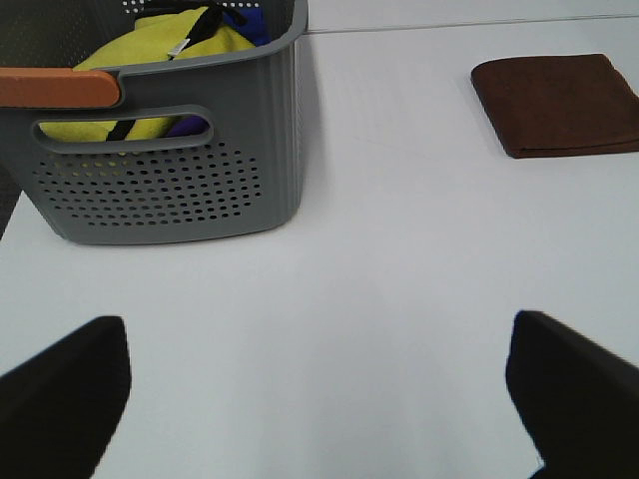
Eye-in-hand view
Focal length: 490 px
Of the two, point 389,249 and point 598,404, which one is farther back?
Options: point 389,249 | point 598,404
point 389,249
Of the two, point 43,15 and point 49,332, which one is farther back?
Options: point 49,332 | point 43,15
point 43,15
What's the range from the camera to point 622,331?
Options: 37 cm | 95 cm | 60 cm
37 cm
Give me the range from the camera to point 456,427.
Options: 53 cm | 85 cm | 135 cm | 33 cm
33 cm
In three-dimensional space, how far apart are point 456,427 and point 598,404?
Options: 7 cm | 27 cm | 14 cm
27 cm
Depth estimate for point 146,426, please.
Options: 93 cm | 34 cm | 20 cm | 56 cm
34 cm
